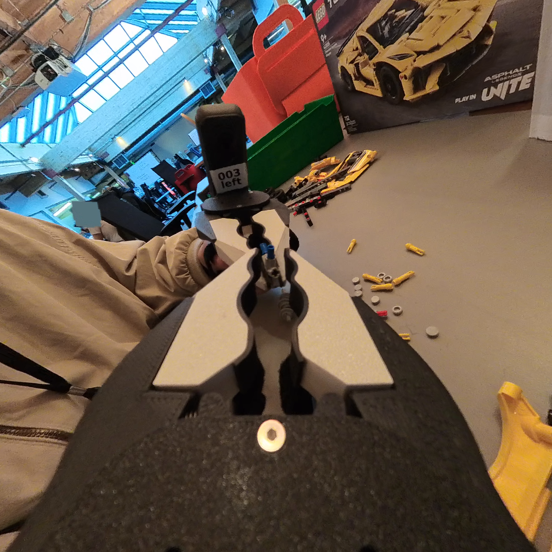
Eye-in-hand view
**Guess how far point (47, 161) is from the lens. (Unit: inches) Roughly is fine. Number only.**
193

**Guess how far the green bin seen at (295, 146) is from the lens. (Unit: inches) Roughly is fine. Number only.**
23

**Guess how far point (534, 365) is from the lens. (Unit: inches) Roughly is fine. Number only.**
5

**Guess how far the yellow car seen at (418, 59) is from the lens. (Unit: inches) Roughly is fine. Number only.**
15

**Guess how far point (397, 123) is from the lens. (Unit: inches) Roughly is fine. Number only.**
19

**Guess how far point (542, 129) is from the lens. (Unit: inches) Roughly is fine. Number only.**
9

